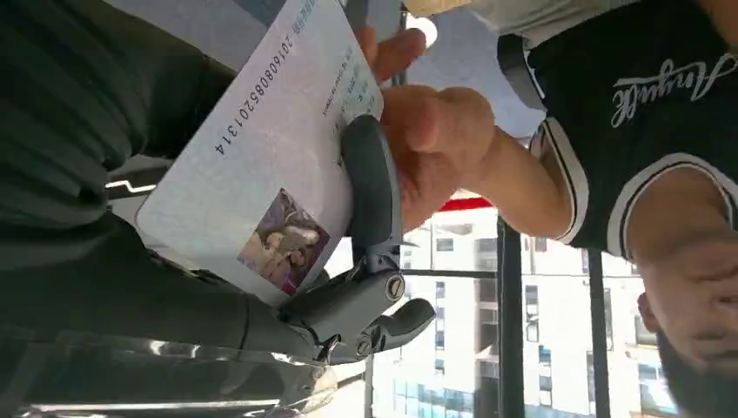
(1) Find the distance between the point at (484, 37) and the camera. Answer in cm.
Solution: 181.6
